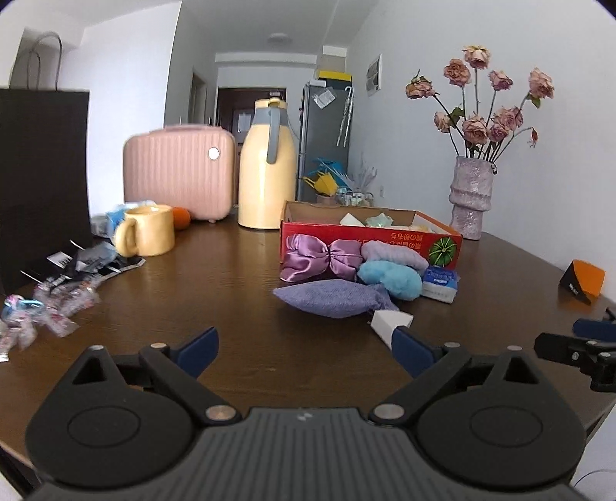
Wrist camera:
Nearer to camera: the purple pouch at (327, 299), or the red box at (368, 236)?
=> The purple pouch
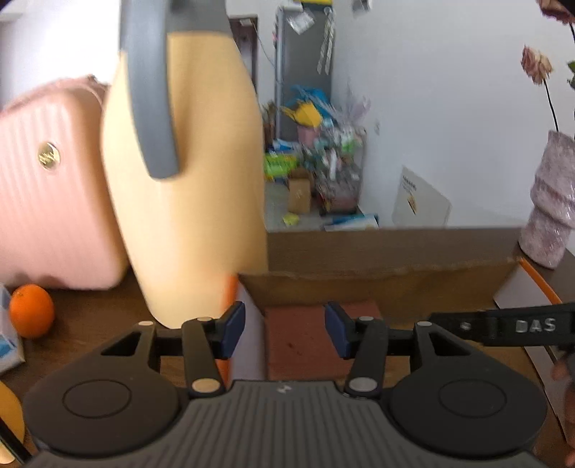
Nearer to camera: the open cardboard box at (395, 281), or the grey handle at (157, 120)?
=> The grey handle
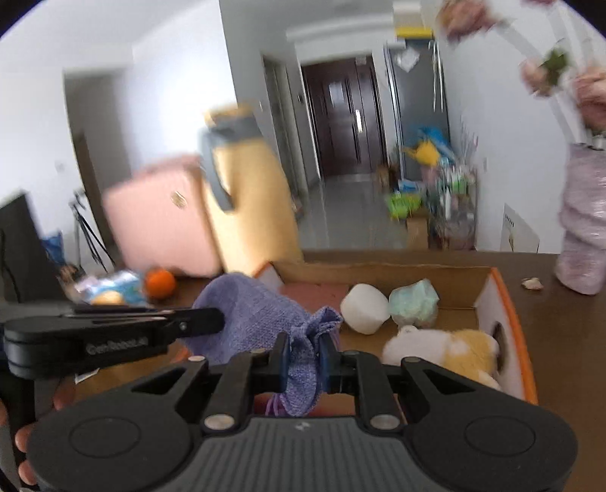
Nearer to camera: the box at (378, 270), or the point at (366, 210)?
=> The box at (378, 270)
